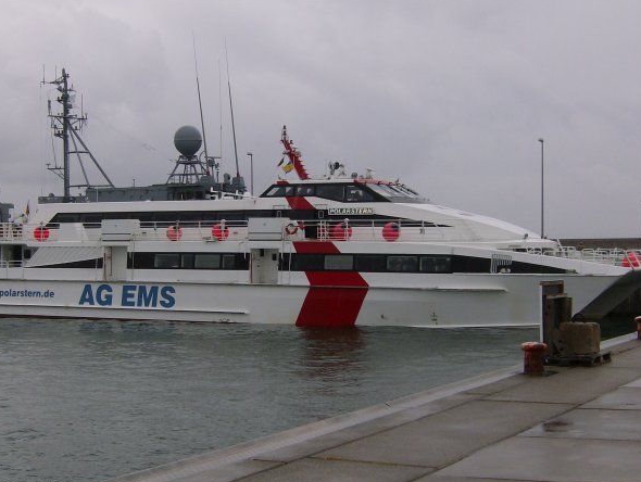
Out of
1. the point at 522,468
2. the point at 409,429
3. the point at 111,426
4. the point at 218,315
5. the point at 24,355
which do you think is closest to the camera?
the point at 522,468

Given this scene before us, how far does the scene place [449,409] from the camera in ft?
34.1

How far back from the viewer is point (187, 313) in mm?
29982

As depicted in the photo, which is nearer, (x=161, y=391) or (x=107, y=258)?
(x=161, y=391)

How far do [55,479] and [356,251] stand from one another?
17.5 m

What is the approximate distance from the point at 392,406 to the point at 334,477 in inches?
139

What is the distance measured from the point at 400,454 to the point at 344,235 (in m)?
20.5

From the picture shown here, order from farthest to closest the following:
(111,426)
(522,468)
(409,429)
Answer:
(111,426), (409,429), (522,468)

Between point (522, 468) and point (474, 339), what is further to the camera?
point (474, 339)

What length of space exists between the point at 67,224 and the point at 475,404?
24512mm

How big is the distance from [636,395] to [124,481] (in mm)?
6579

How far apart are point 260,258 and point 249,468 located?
21998 mm

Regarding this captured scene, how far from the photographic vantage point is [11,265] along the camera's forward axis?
33979 mm

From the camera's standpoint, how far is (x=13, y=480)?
11052mm

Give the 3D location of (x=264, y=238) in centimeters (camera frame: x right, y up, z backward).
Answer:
(-178, 9, -2882)

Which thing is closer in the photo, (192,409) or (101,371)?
(192,409)

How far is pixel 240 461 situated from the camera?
7.93 metres

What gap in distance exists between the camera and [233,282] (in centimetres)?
2957

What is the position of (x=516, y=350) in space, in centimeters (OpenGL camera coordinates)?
(492, -274, -2288)

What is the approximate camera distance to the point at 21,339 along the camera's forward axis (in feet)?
89.6

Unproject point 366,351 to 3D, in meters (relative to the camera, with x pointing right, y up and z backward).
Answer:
(1.19, -2.84, -23.41)

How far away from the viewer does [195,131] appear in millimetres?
35646

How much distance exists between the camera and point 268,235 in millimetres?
28790
